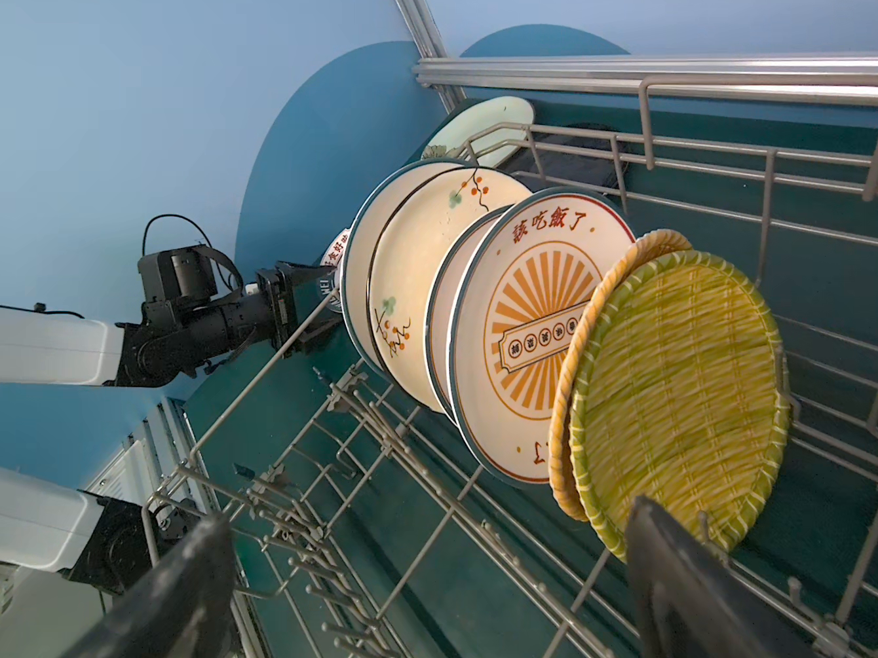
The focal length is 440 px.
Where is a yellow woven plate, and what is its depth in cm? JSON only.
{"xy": [677, 395], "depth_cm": 27.5}
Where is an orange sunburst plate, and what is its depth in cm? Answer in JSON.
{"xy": [533, 327], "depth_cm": 31.7}
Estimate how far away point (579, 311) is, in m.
0.339
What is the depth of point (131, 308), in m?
0.646
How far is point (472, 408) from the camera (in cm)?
28.1
